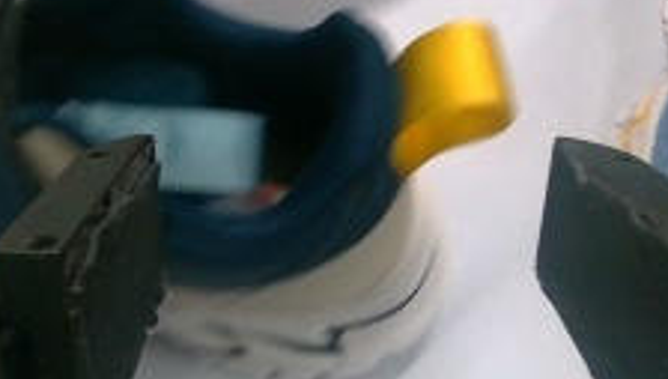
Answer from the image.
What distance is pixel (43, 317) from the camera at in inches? About 2.8 inches
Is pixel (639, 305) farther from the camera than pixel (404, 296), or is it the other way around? Pixel (404, 296)
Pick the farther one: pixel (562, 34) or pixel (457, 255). Pixel (562, 34)
